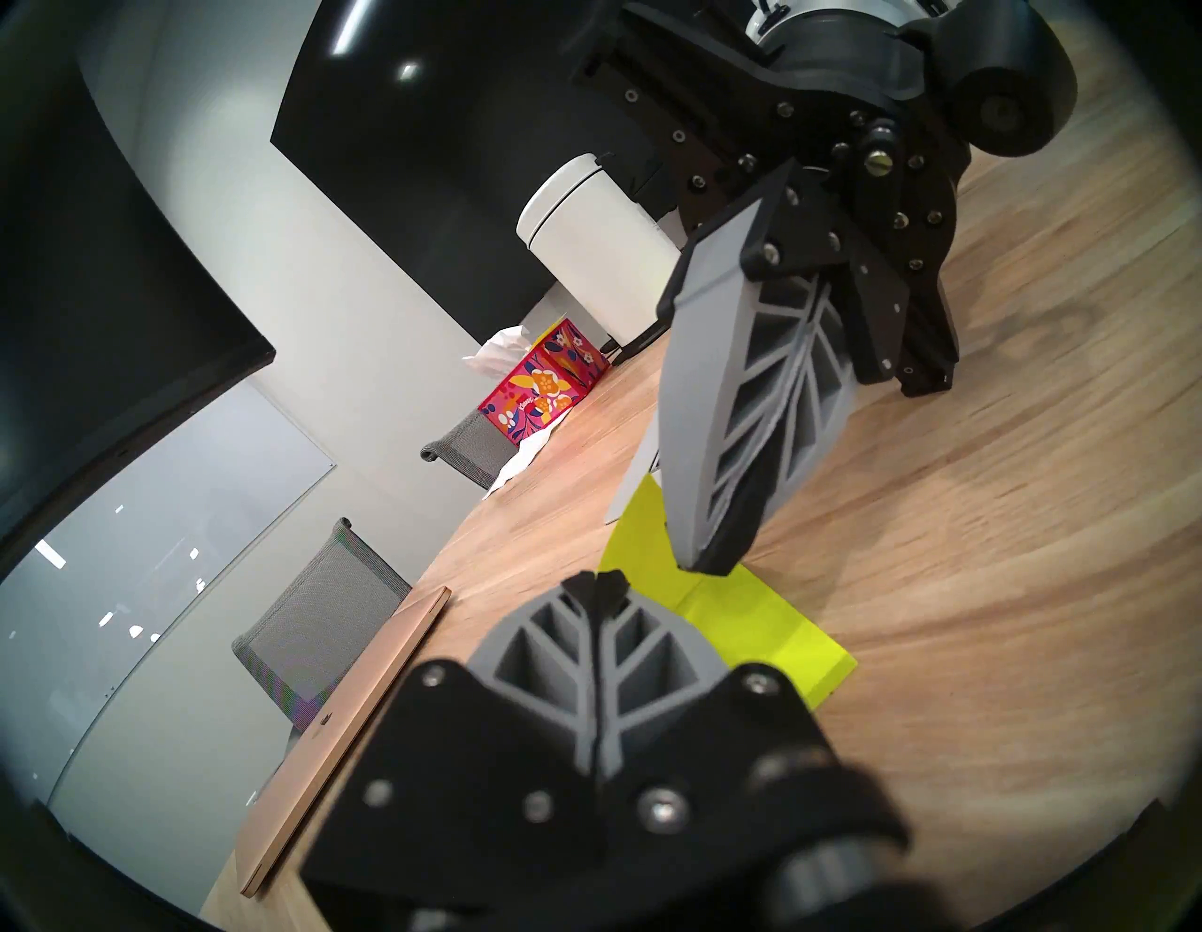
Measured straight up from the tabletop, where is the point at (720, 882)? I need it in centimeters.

~5.0 cm

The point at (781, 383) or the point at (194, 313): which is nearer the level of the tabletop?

the point at (781, 383)

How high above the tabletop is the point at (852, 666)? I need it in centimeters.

~0.0 cm

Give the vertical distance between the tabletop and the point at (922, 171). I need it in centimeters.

~7.1 cm

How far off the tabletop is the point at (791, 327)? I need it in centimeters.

~6.6 cm

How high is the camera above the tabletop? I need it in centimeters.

~10.0 cm

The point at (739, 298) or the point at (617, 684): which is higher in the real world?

the point at (739, 298)

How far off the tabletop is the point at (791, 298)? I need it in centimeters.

~7.0 cm

